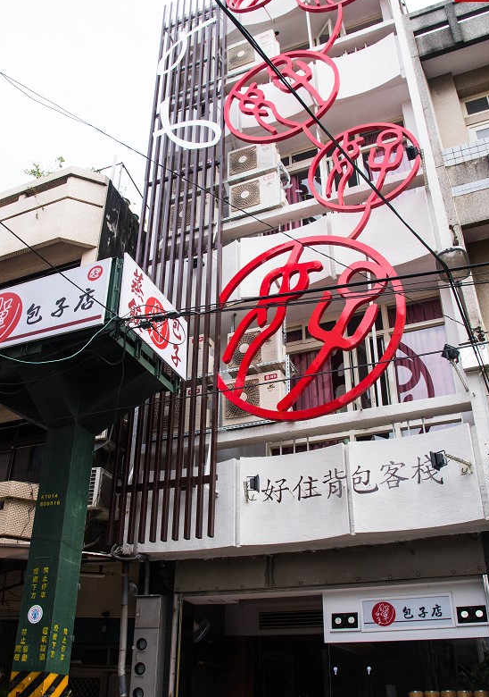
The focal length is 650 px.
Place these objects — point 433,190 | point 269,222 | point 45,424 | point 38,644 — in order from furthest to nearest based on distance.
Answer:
point 269,222 > point 433,190 > point 45,424 > point 38,644

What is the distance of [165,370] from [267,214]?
5572 millimetres

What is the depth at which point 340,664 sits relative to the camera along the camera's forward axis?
393 inches

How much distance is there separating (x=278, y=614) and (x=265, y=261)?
7.17 m

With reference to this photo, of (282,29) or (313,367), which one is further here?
(282,29)

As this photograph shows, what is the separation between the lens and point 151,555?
11.5 meters

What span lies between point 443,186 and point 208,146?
17.5ft

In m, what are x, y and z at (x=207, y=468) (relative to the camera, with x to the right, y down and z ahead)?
(-0.68, 2.19, 11.74)

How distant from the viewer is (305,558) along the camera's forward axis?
1097 centimetres

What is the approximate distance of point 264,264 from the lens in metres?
13.5

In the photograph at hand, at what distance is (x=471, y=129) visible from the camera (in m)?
13.9

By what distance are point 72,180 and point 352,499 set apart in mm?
9999

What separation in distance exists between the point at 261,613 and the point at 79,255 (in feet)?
28.7

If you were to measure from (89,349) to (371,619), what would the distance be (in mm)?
6001

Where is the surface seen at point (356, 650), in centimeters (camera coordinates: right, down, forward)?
(174, 469, 996)

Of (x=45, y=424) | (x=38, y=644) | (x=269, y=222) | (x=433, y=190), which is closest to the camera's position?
(x=38, y=644)

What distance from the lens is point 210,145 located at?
13.9m

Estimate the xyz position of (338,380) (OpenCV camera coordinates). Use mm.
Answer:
(1839, 626, 12774)

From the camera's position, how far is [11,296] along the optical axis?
973 cm

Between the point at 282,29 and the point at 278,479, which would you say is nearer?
the point at 278,479

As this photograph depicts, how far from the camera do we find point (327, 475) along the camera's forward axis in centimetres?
1059

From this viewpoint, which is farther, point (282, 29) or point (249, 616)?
point (282, 29)

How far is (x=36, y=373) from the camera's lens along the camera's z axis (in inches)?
373
